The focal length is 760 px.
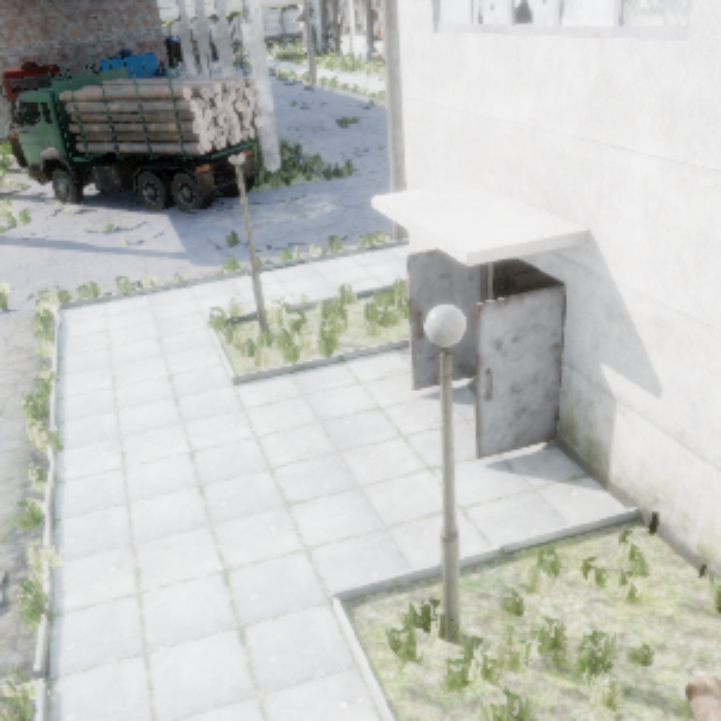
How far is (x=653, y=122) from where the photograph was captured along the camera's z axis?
25.4 feet

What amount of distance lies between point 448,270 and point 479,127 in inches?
76.4

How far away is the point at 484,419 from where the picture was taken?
10030 mm

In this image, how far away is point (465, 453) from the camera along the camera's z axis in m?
10.6

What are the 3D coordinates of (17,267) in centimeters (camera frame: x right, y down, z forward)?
(-954, -243, 2142)

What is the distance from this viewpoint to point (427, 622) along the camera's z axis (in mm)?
7371

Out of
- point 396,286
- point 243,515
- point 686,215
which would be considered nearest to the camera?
point 686,215

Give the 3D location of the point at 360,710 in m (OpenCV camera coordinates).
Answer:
(0.00, 3.24, 6.60)

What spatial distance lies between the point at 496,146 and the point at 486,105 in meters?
0.55

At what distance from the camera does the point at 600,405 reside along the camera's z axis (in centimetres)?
934

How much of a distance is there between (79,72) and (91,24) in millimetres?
2500

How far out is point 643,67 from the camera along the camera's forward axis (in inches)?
306

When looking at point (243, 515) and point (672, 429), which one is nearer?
point (672, 429)

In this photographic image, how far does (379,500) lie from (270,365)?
4.87 meters

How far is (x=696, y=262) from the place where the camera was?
7444mm

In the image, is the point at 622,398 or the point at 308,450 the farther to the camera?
the point at 308,450

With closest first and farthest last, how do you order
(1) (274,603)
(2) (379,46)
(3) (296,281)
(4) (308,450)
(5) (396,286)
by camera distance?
1. (1) (274,603)
2. (4) (308,450)
3. (5) (396,286)
4. (3) (296,281)
5. (2) (379,46)

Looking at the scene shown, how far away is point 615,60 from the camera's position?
8170 mm

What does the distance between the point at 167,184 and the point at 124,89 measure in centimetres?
292

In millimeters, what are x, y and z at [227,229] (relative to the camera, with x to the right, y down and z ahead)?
(-3949, -3642, 23038)

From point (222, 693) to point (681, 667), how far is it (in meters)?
4.33

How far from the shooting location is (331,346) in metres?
13.9

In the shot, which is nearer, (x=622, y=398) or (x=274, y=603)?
(x=274, y=603)
